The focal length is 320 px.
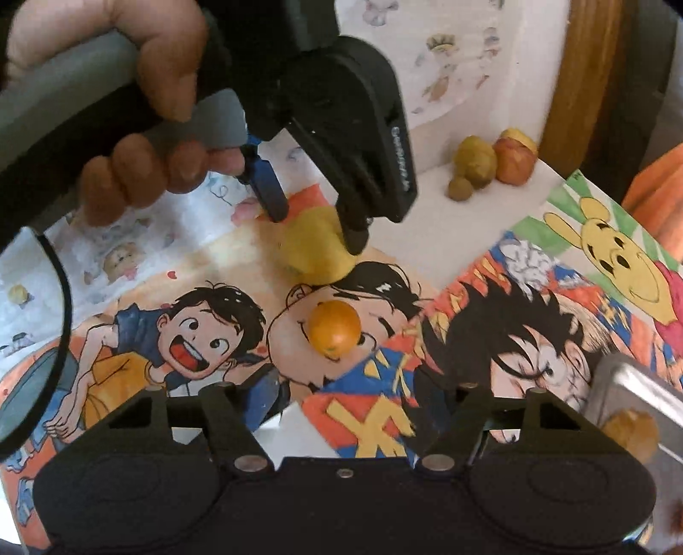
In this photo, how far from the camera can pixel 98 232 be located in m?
0.136

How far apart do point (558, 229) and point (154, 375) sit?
41.9cm

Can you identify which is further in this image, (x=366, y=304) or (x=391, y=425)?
(x=366, y=304)

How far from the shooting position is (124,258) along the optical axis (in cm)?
15.9

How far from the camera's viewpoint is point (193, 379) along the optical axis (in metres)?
0.182

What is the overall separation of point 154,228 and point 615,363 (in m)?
0.343

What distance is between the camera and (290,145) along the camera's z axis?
0.663 ft

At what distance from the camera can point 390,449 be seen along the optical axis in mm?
160

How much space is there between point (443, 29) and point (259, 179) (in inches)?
8.29

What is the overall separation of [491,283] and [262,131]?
20.7cm

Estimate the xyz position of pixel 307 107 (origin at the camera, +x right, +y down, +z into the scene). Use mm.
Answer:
(-15, -71, 106)

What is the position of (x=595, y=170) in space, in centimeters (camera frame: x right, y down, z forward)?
(53.0, -26.4, 48.4)

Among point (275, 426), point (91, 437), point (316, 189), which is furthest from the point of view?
point (316, 189)

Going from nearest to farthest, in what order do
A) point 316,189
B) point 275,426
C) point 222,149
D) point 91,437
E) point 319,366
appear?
point 91,437 → point 222,149 → point 275,426 → point 319,366 → point 316,189

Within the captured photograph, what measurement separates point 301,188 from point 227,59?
6.19 inches

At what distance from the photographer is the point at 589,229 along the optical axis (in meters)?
0.315

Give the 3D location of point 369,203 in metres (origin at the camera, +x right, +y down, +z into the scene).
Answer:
(0.011, -0.044, 0.150)

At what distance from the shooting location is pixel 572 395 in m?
0.178

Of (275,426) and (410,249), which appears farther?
(410,249)

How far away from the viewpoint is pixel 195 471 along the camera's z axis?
1.93 inches

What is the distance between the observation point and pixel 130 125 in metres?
0.072

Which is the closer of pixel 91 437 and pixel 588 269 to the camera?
pixel 91 437

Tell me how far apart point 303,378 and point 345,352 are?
0.100 feet
